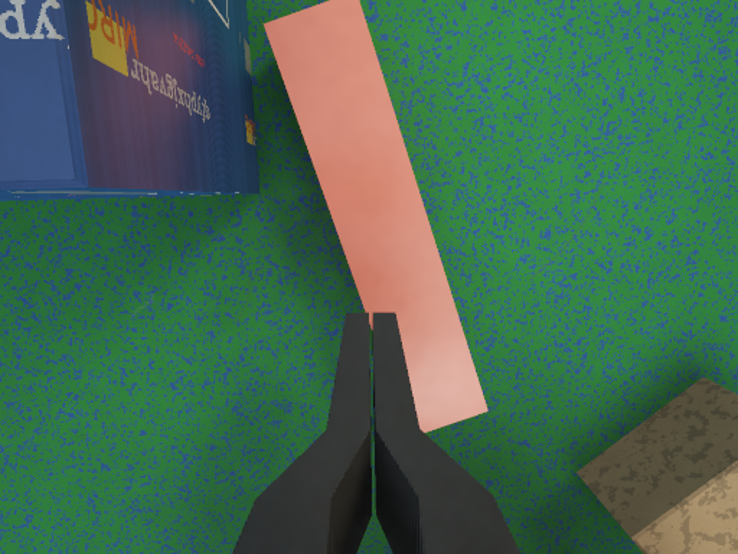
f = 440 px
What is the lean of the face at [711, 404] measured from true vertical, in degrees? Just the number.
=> 0
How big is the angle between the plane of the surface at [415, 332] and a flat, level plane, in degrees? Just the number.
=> 0
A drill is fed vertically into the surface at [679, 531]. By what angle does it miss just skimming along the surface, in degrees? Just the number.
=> 90
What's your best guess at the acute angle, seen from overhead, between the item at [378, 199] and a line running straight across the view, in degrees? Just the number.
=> 71
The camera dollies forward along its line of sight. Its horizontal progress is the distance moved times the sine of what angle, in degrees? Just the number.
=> 11
